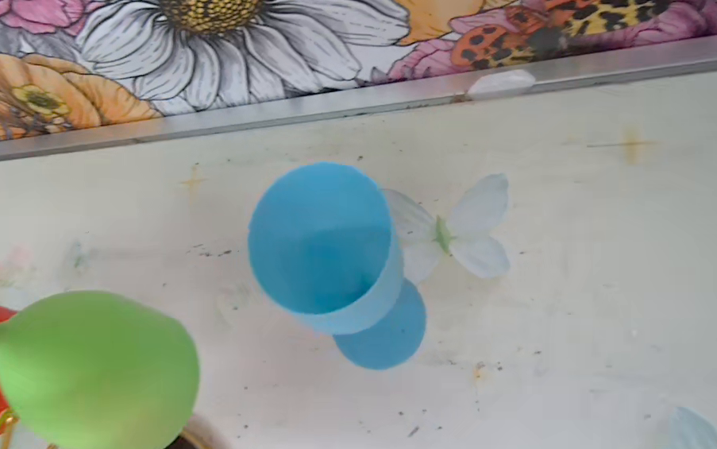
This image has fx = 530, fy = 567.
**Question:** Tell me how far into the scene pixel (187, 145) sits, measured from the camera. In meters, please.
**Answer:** 0.548

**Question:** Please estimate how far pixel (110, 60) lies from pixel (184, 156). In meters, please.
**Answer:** 0.119

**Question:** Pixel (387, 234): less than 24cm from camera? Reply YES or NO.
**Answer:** NO

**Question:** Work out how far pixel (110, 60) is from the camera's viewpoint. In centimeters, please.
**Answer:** 51.3

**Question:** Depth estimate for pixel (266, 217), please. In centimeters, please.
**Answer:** 30.7

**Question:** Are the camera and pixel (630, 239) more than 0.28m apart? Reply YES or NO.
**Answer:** YES

